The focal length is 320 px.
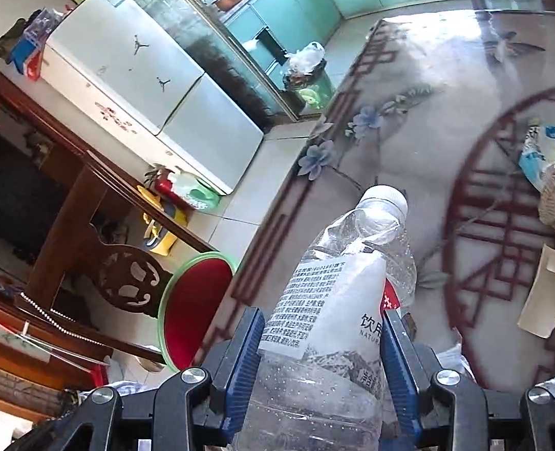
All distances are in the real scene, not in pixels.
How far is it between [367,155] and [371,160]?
0.039 feet

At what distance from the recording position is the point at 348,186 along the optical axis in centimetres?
36.8

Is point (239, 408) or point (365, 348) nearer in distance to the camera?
point (239, 408)

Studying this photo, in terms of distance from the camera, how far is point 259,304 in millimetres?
361

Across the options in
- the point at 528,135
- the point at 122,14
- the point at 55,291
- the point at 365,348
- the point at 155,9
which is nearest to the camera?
the point at 365,348

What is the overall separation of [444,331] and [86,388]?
234.3 centimetres

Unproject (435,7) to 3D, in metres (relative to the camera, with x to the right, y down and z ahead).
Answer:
(1.138, -1.690, 1.759)

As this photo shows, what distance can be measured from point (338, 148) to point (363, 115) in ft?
0.21

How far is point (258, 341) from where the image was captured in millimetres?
113

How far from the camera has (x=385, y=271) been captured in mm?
126

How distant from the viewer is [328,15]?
230.2 cm

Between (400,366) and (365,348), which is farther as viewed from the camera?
(365,348)

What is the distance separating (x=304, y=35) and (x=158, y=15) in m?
1.17

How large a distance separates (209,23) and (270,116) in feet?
2.61

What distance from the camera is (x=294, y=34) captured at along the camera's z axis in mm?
2096

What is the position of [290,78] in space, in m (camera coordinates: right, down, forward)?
(0.055, -0.874, 1.739)

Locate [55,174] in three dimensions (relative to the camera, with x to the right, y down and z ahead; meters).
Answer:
(-2.169, -0.495, 2.477)

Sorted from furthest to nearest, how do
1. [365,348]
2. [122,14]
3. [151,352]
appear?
[122,14] → [151,352] → [365,348]

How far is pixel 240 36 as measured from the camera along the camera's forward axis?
1.78m

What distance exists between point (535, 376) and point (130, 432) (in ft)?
0.84

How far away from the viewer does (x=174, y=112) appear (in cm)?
157.8

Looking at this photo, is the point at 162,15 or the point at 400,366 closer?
the point at 400,366

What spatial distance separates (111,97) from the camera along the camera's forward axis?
1.34 meters
